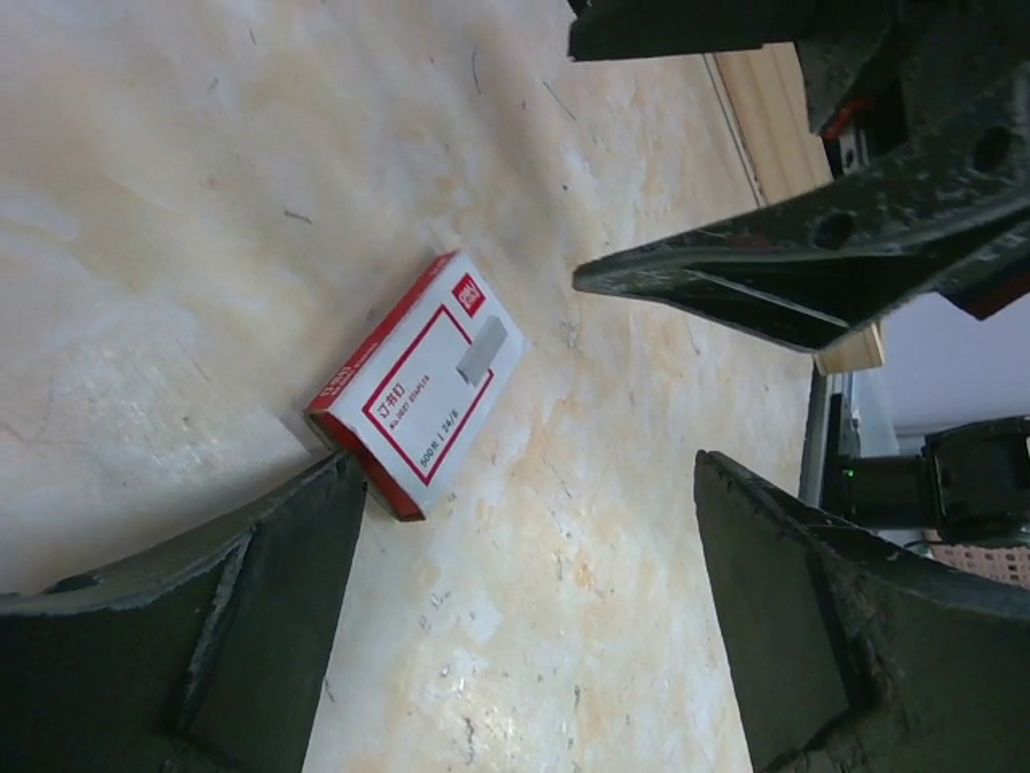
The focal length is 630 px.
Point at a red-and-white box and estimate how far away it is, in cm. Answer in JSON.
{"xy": [409, 401], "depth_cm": 15.7}
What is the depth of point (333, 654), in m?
0.14
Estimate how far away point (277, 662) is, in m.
0.10
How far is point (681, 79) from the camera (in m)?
0.39
